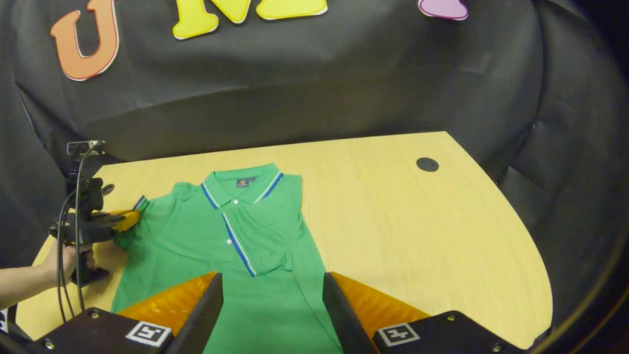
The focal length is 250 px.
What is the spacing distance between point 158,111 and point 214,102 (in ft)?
0.538

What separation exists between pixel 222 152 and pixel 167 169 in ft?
0.536

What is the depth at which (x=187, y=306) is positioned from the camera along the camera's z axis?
0.302 feet

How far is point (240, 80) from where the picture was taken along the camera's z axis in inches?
19.10

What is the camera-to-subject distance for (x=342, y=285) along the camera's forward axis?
131 millimetres

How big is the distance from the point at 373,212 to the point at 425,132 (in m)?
0.364

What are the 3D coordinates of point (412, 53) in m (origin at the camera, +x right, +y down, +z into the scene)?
(0.241, -0.315, 0.456)

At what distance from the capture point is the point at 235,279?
0.314 meters

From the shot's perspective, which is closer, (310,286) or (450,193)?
(310,286)

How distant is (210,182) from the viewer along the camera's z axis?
49.2 centimetres

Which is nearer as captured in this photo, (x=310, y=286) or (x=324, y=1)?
(x=310, y=286)

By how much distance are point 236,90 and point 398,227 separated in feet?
1.530

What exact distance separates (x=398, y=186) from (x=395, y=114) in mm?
234

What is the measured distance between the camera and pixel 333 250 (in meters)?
0.357

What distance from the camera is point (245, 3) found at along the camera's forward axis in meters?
0.366

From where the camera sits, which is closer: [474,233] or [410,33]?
[474,233]

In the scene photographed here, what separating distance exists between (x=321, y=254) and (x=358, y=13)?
53.2 centimetres

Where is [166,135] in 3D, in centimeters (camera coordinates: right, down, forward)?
(-40.2, -13.0, 56.3)

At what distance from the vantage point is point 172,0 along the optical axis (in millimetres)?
329

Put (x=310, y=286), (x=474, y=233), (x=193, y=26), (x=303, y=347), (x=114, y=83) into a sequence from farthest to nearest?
1. (x=114, y=83)
2. (x=193, y=26)
3. (x=474, y=233)
4. (x=310, y=286)
5. (x=303, y=347)

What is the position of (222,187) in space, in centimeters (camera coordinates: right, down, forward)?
(-19.1, 2.7, 48.0)

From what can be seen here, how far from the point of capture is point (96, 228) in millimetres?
239

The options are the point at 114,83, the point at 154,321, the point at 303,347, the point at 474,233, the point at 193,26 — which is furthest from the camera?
the point at 114,83
